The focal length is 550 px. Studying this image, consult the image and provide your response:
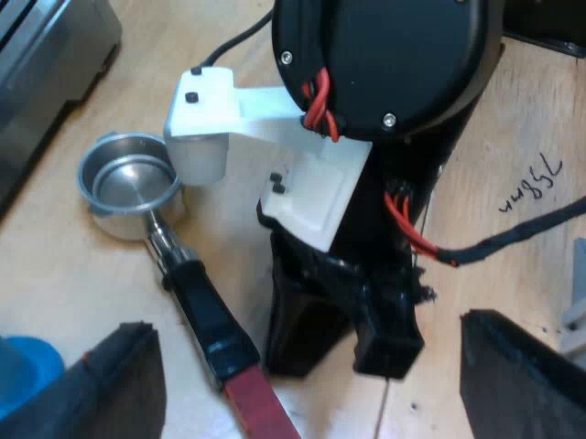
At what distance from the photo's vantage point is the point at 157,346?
0.12 meters

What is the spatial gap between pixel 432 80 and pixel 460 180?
238 mm

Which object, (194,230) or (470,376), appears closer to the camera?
(470,376)

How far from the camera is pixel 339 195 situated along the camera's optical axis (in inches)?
8.67

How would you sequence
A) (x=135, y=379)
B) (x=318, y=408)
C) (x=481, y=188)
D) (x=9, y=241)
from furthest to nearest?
(x=481, y=188) → (x=9, y=241) → (x=318, y=408) → (x=135, y=379)

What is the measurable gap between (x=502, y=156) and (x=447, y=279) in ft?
0.37

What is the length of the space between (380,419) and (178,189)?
6.81 inches

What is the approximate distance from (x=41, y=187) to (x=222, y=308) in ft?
0.49

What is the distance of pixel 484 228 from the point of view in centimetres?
37.4

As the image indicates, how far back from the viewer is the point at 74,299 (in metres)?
0.32

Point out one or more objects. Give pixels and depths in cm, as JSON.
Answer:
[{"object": "espresso machine", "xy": [37, 64], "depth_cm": 33.0}, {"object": "holder", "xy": [128, 183], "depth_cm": 33.7}, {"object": "wooden table", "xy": [64, 274], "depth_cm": 32.6}, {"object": "dark handle", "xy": [206, 315], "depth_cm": 29.2}, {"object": "blue tamper", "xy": [23, 375], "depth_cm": 26.4}]

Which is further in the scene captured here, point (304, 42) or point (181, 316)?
point (181, 316)

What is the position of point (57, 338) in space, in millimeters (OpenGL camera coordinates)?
(-133, -58, -307)

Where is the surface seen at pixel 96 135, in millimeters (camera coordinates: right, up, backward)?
(-137, 66, -375)

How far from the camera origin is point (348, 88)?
0.585 ft

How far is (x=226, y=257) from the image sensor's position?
342 mm

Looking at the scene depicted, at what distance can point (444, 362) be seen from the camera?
326 millimetres

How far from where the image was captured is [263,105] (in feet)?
0.71
